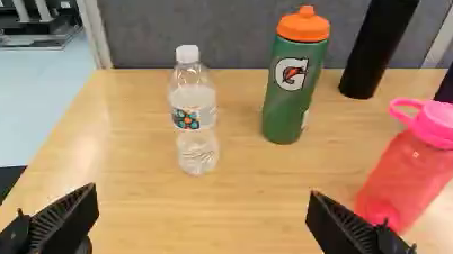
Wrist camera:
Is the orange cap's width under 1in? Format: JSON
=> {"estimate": false}
